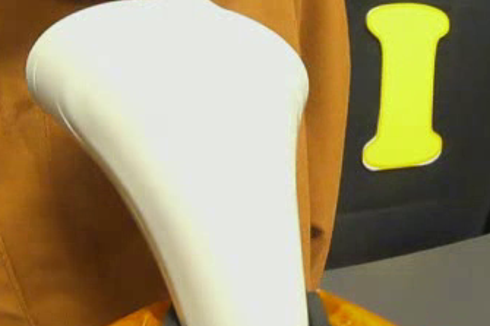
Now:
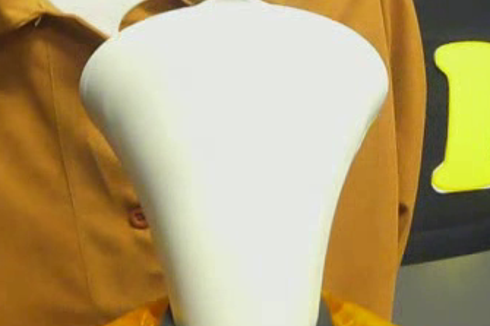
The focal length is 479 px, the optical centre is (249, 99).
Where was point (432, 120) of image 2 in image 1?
[360, 90]
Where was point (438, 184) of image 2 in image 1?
[368, 161]
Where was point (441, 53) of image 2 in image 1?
[373, 15]
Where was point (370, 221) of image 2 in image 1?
hidden
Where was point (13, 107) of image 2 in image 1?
out of view
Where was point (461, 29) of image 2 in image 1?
out of view
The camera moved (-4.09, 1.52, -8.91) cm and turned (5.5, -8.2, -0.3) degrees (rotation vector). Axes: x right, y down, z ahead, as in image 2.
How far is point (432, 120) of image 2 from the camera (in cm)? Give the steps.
Same point in image 1: (360, 90)
Lens distortion: too large to triangulate
Estimated depth ~ 82.6 cm
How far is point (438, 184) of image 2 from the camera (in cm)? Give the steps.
Same point in image 1: (368, 161)
Lens distortion: too large to triangulate
Estimated depth ~ 84.2 cm
